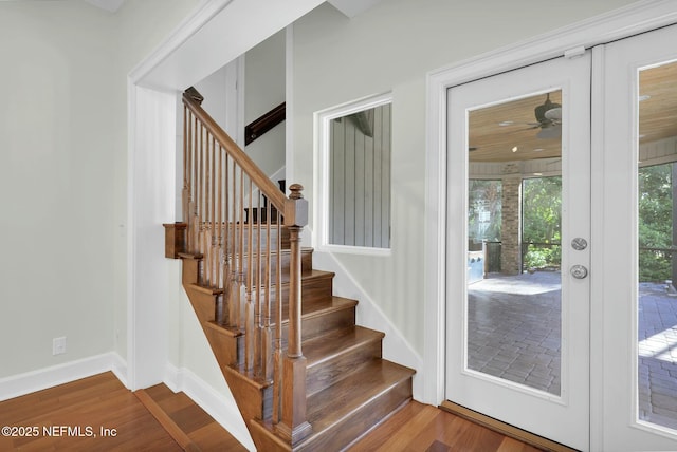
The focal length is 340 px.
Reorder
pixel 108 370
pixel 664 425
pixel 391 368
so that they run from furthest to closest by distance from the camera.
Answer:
pixel 108 370 > pixel 391 368 > pixel 664 425

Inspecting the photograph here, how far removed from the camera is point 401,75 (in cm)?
227

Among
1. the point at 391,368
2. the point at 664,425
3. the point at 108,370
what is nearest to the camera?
the point at 664,425

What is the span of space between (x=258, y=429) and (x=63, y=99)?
270 centimetres

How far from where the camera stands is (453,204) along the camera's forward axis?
211 cm

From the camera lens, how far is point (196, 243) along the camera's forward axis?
7.55 ft

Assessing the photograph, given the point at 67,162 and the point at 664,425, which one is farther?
the point at 67,162

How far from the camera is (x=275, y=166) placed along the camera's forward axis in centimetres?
398

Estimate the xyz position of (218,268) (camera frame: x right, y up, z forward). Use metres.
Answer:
(-0.73, -0.26, 2.07)

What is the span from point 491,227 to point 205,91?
117 inches

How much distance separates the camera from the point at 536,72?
1800mm

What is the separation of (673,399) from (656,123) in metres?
1.21

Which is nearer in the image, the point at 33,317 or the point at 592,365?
the point at 592,365

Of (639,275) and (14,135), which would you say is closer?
(639,275)

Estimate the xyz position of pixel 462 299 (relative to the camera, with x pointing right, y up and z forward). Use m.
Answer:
(0.76, -0.45, 2.09)

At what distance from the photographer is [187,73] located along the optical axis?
223 cm

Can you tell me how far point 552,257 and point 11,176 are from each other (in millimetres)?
3455

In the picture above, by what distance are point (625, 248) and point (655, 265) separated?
0.13 m

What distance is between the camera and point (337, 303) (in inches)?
96.2

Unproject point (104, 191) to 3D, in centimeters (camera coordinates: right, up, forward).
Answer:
(-189, 28, 276)

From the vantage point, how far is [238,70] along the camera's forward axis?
3.61 meters

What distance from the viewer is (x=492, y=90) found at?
196cm

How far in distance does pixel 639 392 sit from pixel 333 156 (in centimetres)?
236
